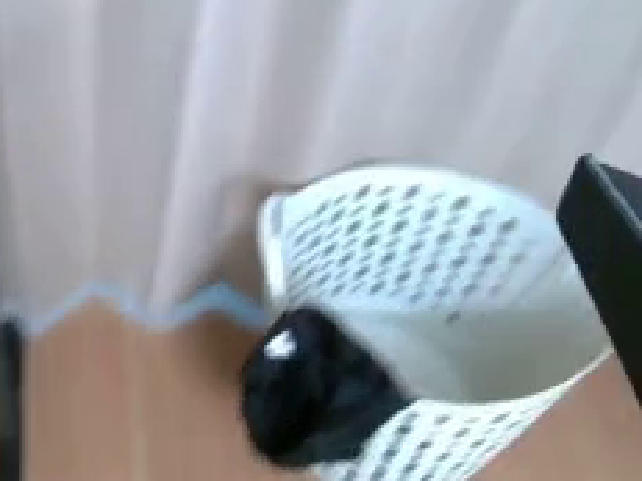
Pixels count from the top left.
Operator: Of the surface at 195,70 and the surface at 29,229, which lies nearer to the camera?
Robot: surface at 195,70
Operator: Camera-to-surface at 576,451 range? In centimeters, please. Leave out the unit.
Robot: 144.9
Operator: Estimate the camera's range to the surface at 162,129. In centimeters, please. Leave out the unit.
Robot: 107.8
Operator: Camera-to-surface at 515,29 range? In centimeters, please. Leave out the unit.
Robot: 108.0
